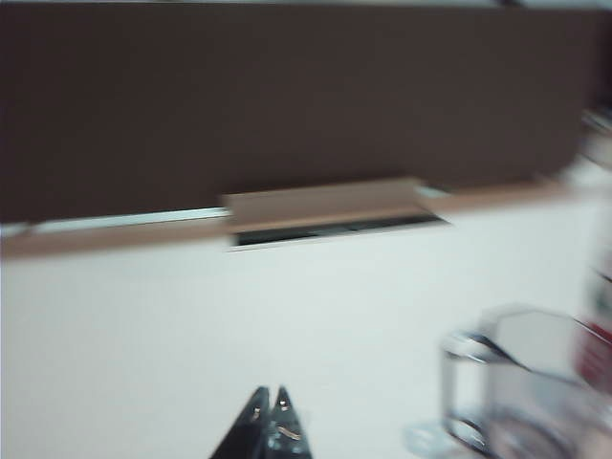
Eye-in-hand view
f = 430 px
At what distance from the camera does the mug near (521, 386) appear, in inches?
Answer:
10.7
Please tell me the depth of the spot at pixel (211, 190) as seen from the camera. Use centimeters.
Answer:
75.0
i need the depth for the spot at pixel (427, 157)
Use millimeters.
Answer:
837
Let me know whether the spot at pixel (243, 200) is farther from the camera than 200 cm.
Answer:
no
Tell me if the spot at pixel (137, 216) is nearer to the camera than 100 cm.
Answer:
yes
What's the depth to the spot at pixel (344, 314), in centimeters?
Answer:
50.4
